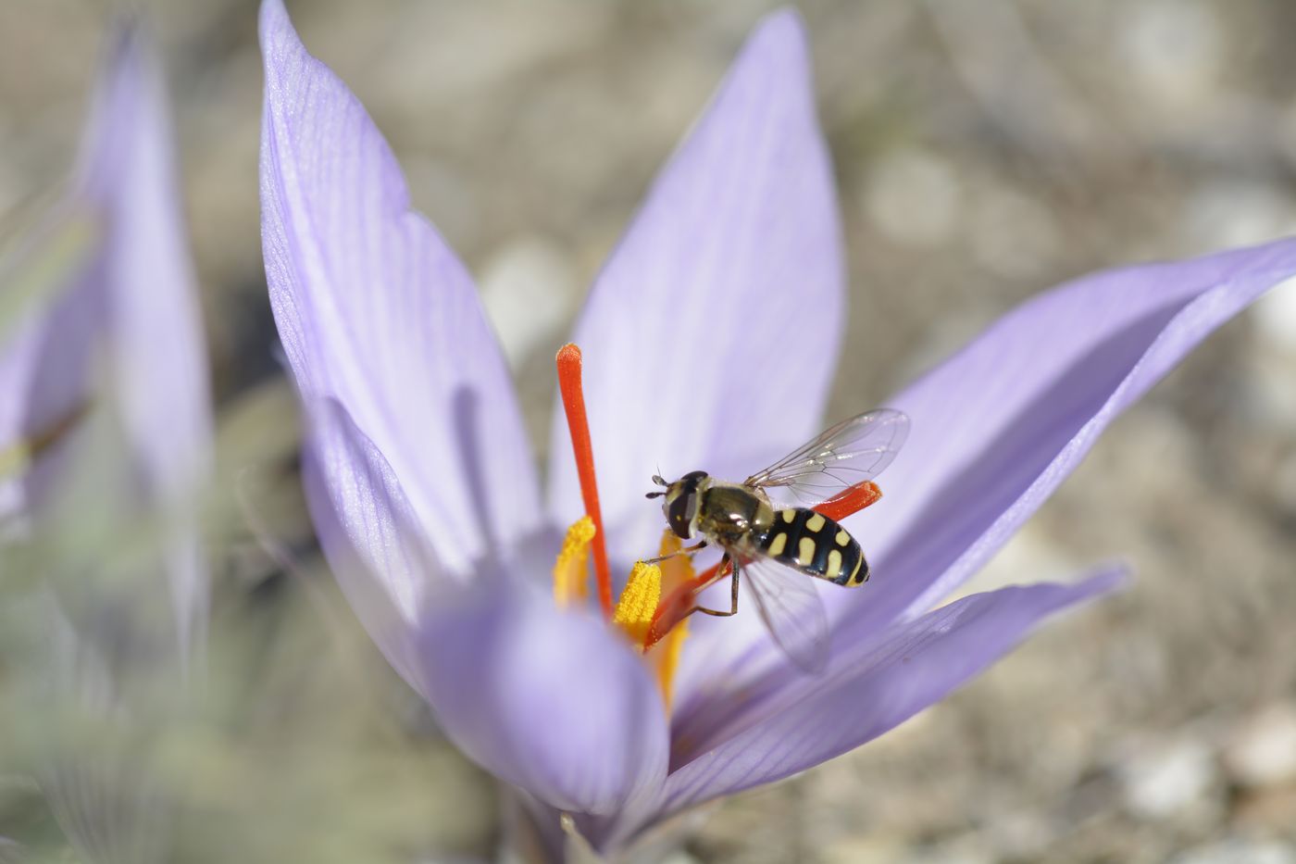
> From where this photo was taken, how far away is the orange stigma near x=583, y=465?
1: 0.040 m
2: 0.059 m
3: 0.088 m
3
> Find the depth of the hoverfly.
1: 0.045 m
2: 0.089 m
2
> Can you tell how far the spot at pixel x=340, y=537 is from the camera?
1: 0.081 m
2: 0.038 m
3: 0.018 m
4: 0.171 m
1
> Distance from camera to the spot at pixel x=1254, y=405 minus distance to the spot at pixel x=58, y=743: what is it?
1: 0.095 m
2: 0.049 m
2
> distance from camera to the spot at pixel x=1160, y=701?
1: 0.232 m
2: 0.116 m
2
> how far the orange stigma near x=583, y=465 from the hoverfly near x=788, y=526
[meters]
0.009 m.
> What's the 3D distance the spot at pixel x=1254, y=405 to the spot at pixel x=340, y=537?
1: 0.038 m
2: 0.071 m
2
